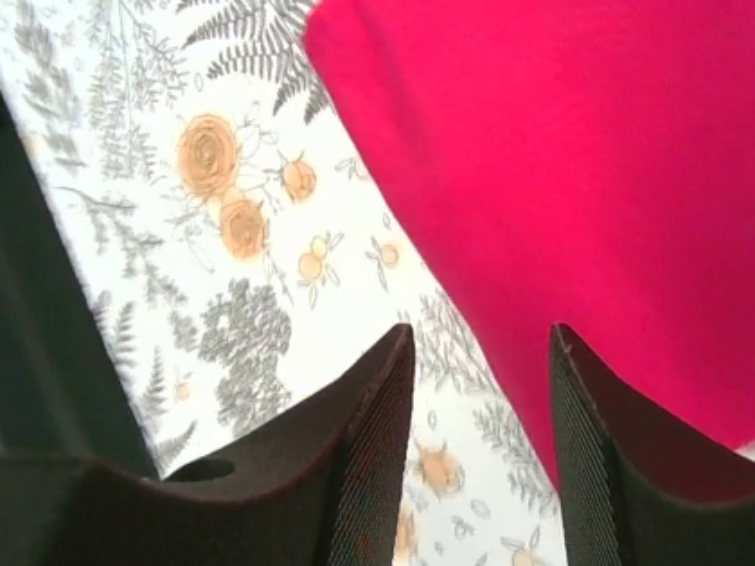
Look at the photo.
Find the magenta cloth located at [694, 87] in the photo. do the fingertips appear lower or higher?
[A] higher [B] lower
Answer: [B] lower
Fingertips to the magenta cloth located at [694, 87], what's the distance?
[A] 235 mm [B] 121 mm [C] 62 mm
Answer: [B] 121 mm
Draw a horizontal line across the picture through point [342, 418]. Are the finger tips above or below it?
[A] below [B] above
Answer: [B] above
